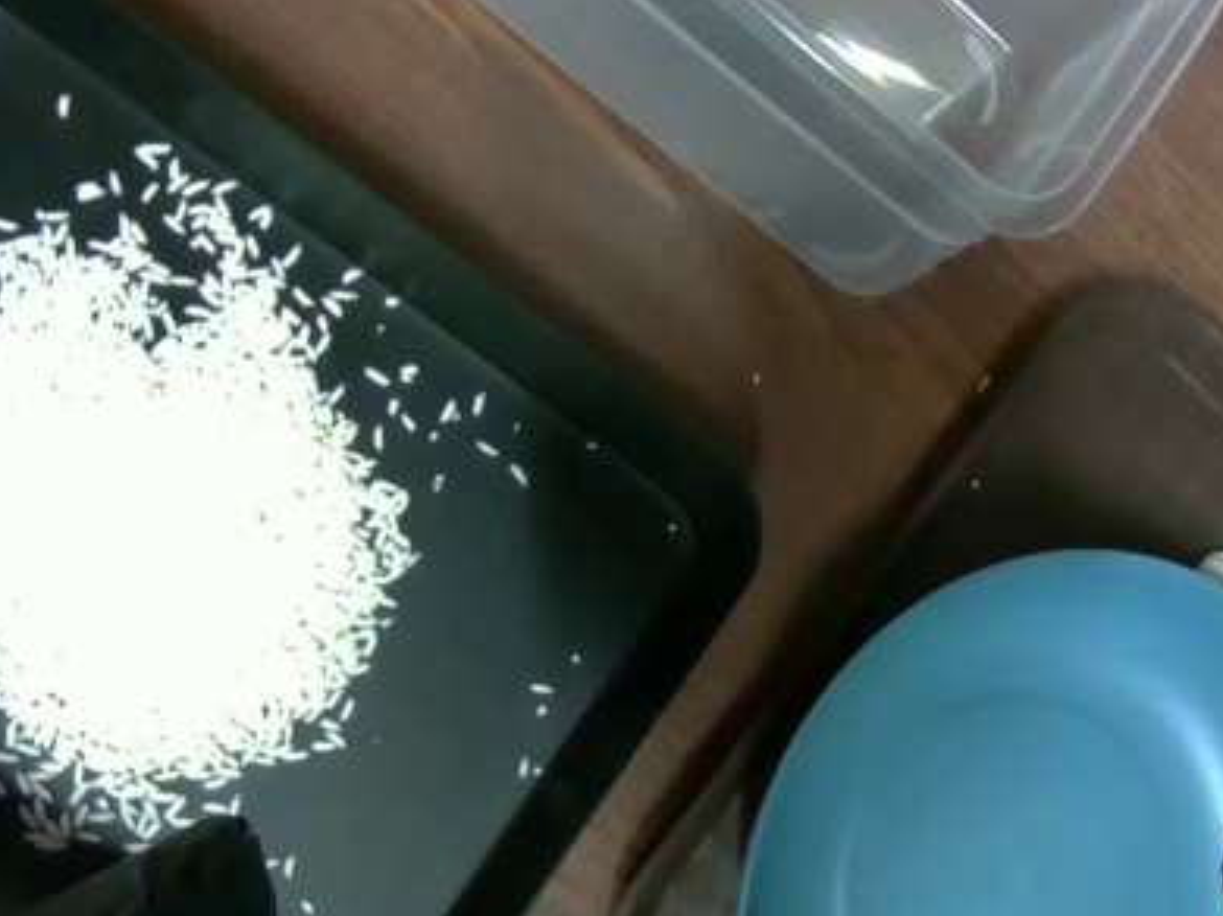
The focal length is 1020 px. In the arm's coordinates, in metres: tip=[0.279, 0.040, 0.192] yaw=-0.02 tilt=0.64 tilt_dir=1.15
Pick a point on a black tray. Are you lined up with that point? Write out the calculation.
Black tray: at (587, 566)
Where the gripper would land if lowered straight down: (537, 713)
Error right in the image: about 0.012 m
Error up in the image: about 0.041 m
Image right, in the arm's axes = (cos(yaw), sin(yaw)) = (cos(-0.02), sin(-0.02)) = (1.000, -0.020)
Image up, in the arm's axes = (-sin(yaw), cos(yaw)) = (0.020, 1.000)
Move = error right * image right + error up * image up = 0.012 * (1.000, -0.020) + 0.041 * (0.020, 1.000) = (0.013, 0.041) m
Goal = tip + move = (0.279, 0.040) + (0.013, 0.041) = (0.292, 0.081) m
Distance to move = sqrt(0.013^2 + 0.041^2) = 0.043 m
Lined up (within 0.02 m)? 0.043 >= 0.02, so no
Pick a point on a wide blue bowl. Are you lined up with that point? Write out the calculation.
Wide blue bowl: at (1083, 710)
Where the gripper would land if lowered straight down: (537, 713)
Error right in the image: about 0.170 m
Error up in the image: about 0.000 m
Image right, in the arm's axes = (cos(yaw), sin(yaw)) = (cos(-0.02), sin(-0.02)) = (1.000, -0.020)
Image up, in the arm's axes = (-sin(yaw), cos(yaw)) = (0.020, 1.000)
Move = error right * image right + error up * image up = 0.170 * (1.000, -0.020) + 0.000 * (0.020, 1.000) = (0.170, -0.003) m
Goal = tip + move = (0.279, 0.040) + (0.170, -0.003) = (0.449, 0.037) m
Distance to move = sqrt(0.170^2 + (-0.003)^2) = 0.170 m
Lined up (within 0.02 m)? 0.170 >= 0.02, so no
